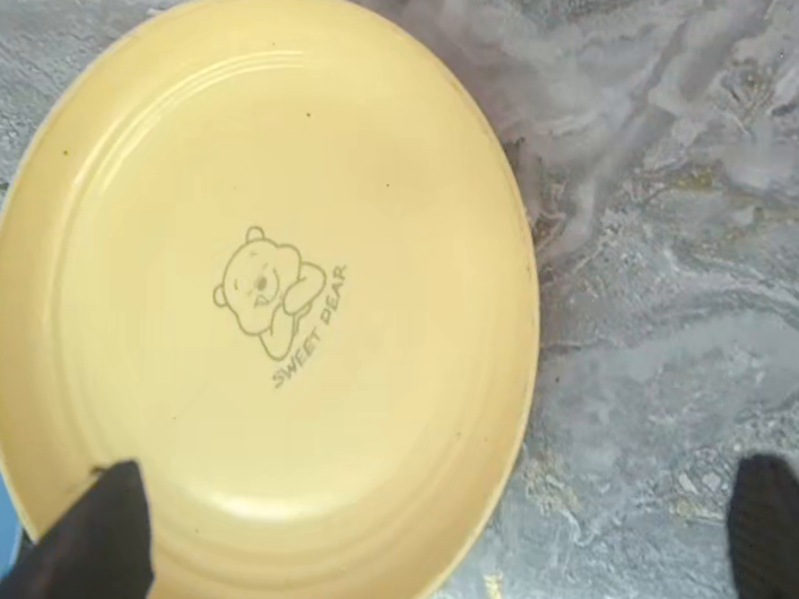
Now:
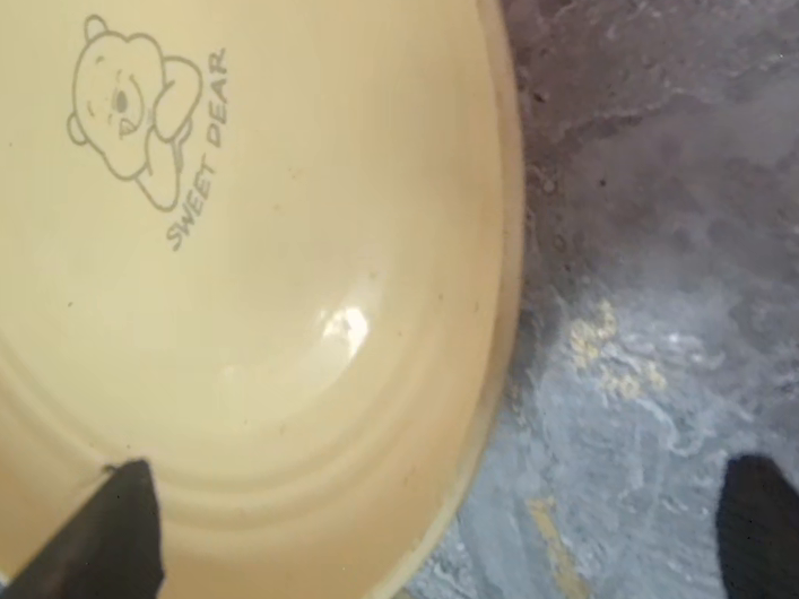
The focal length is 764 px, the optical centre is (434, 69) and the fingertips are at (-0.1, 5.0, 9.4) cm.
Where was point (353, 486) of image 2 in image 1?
[364, 566]
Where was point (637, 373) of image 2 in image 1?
[562, 493]
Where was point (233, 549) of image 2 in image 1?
out of view
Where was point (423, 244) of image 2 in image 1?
[455, 403]
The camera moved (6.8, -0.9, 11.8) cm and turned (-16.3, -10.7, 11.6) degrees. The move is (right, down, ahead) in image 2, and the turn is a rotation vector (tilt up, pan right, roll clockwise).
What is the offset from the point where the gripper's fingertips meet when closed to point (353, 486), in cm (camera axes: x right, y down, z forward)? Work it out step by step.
Same point in image 1: (364, 566)
Lens distortion: small
Without the rotation = (364, 566) rotated by (16.3, 10.7, -11.6) degrees = (576, 293)
Shift in x = 576 - 353 = 223 px
Pixels from centre = 576 - 434 = 142 px
Depth = (focal length · move right - pixels from centre · move ahead) / shift = (764 · 6.8 - 142 · 11.8) / 223 = (5195.2 - 1675.6) / 223 = 3519.6 / 223 = 15.8 cm
Right of the camera ≈ -1.7 cm
Down from the camera ≈ 8.1 cm
From the fingertips = (right, down, depth) - fingertips = (-1.7, 8.1, 15.8) - (-0.1, 5.0, 9.4) = (-1.6, 3.1, 6.4) cm
Between the fingers? no
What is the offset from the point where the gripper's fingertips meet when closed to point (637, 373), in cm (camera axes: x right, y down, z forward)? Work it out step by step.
Same point in image 1: (562, 493)
Lens distortion: small, but non-square pixels can throw off triangulation
Depth by eye ≈ 13.1 cm
Right of the camera ≈ 3.5 cm
Down from the camera ≈ 4.9 cm
From the fingertips = (right, down, depth) - fingertips = (3.5, 4.9, 13.1) - (-0.1, 5.0, 9.4) = (3.6, -0.1, 3.7) cm
Between the fingers? no
